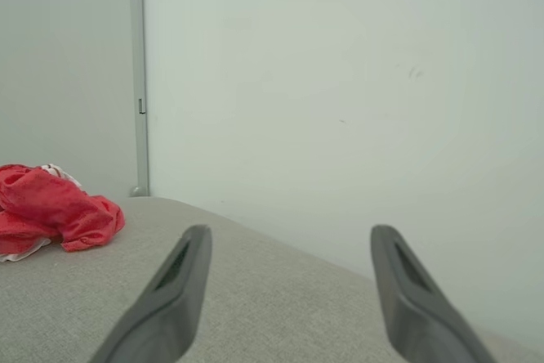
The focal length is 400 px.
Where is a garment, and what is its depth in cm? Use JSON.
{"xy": [33, 215], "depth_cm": 43.1}
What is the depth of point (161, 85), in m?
0.925
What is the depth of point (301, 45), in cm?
68.1
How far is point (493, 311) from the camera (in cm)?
57.9
